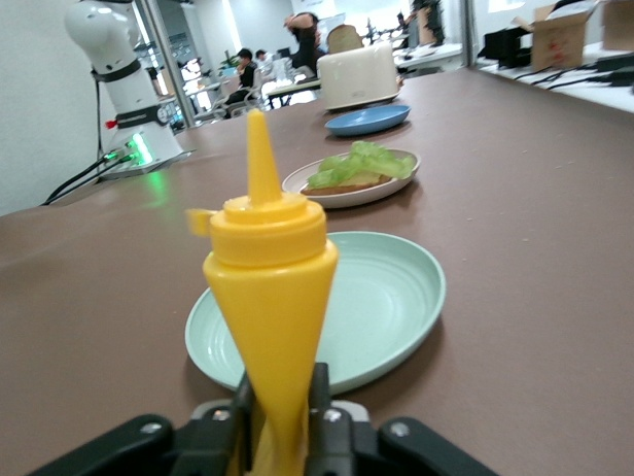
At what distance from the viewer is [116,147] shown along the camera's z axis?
3.465 ft

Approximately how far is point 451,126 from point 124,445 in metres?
0.80

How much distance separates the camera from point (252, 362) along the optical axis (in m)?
0.12

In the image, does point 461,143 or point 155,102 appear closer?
point 461,143

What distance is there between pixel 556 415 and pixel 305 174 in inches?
19.20

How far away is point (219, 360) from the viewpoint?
0.886 feet

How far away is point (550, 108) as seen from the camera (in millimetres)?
741

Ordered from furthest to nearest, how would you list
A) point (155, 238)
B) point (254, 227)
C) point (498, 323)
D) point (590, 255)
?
point (155, 238) > point (590, 255) > point (498, 323) > point (254, 227)

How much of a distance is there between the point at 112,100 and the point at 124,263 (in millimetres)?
701

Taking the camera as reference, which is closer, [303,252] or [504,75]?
[303,252]

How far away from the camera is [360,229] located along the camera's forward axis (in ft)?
1.49

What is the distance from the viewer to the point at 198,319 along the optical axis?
30.8cm

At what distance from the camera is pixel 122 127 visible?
1.04 meters

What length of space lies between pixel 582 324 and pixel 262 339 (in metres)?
0.23

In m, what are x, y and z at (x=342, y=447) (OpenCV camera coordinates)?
(0.006, 0.053, 0.099)

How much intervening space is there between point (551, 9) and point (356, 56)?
638 millimetres

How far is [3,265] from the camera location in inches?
23.89

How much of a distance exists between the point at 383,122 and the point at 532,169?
405 mm

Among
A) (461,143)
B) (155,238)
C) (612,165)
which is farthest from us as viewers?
(461,143)

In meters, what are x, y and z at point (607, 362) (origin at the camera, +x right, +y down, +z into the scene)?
(0.165, 0.070, 0.223)

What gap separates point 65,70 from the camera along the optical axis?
4.237 ft

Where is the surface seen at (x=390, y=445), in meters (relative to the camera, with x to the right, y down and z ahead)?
(0.019, 0.054, 0.103)
